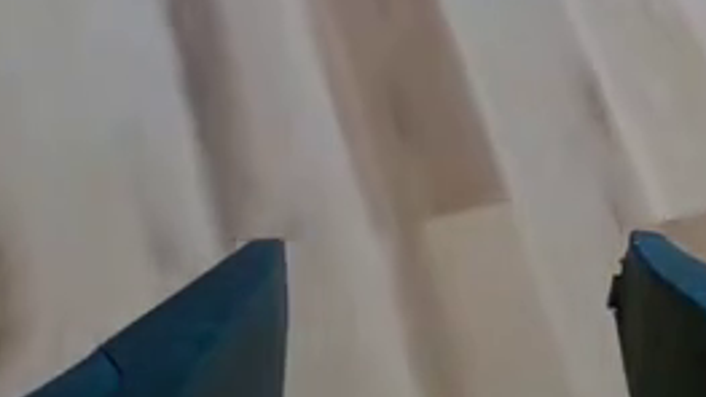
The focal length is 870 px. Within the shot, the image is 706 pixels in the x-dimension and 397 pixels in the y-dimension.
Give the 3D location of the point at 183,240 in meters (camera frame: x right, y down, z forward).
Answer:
(-0.047, 0.011, 0.250)

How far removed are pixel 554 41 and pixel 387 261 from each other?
0.096 meters

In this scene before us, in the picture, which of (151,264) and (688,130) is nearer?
(151,264)

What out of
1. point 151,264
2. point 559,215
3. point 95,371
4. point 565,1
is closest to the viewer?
point 95,371

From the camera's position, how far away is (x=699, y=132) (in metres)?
0.283

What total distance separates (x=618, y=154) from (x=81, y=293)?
0.167m

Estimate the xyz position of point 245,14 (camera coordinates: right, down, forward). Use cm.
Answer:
(-3.4, -5.9, 27.4)

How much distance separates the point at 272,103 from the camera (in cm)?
26.6

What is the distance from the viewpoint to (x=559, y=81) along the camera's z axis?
0.282 meters

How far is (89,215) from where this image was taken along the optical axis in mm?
248

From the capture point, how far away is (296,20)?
0.906ft

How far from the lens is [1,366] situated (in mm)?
233

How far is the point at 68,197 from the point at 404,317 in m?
0.101

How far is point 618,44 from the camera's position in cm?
29.0

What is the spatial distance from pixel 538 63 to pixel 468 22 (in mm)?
27

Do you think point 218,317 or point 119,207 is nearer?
point 218,317

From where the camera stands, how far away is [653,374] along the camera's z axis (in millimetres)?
93

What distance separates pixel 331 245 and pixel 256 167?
3.2 cm

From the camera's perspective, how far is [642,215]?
271 millimetres

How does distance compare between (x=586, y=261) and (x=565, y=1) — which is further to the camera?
(x=565, y=1)

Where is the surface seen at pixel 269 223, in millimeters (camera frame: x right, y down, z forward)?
(-24, 7, 254)

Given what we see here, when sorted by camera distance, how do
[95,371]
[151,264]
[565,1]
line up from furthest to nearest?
[565,1] → [151,264] → [95,371]

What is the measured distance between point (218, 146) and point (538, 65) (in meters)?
0.107
